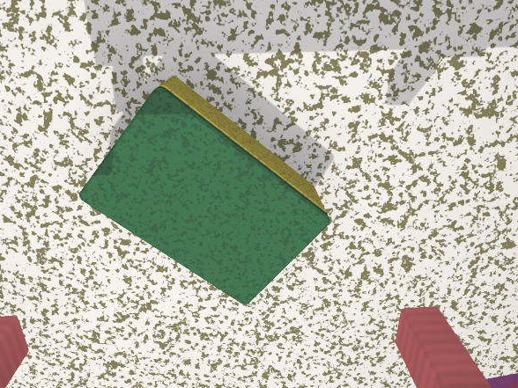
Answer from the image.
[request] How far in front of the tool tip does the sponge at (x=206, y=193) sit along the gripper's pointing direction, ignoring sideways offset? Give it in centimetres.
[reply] 6.2 cm
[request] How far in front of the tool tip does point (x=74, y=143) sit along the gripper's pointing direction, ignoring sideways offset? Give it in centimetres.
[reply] 10.0 cm
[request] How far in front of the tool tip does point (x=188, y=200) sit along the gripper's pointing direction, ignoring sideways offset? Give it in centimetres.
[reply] 6.2 cm
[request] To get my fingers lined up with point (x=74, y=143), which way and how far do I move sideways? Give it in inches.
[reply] left by 2.9 in
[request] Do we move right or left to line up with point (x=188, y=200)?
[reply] left
